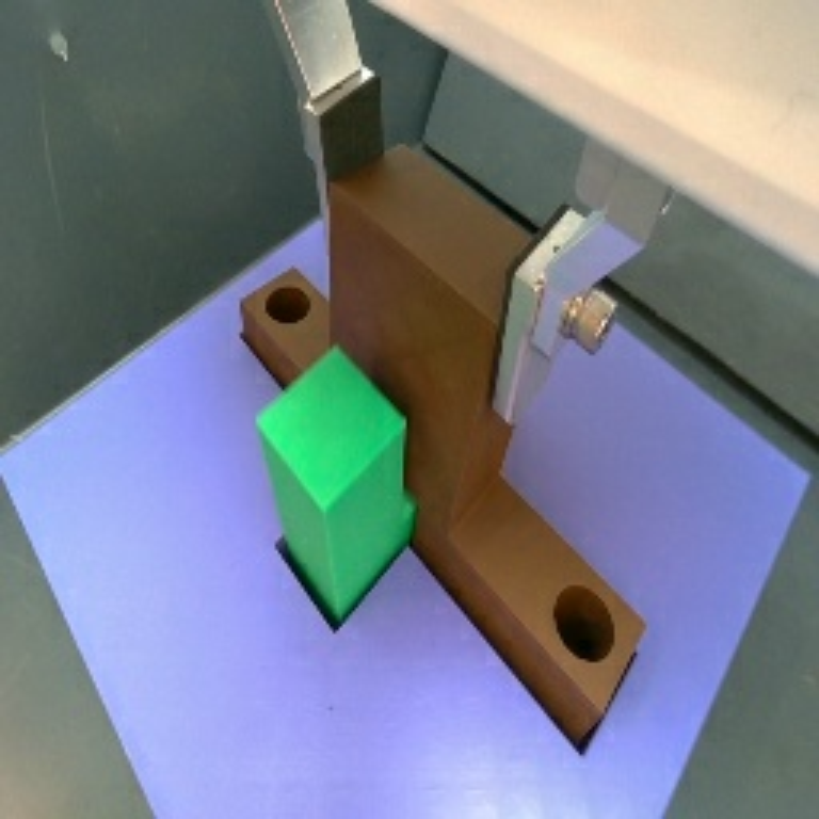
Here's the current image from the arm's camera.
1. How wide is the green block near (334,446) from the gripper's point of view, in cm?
I'd say 3.9 cm.
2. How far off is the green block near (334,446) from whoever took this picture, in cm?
Approximately 13.4 cm.
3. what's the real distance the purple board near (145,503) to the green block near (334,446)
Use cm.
About 9.4 cm apart.
